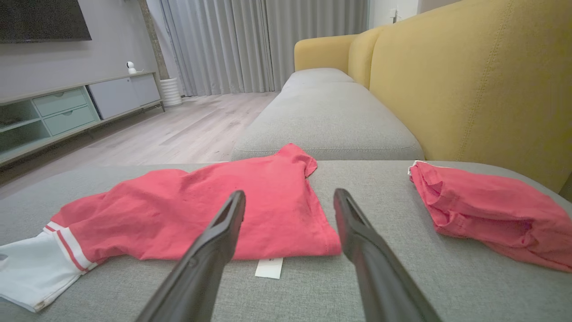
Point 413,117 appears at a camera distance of 71 centimeters.
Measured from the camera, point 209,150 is 155 centimeters away.
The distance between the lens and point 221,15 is 316 centimeters.
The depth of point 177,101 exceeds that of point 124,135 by 108 centimeters.
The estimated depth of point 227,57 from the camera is 344 centimeters.
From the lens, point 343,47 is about 238 centimeters away.
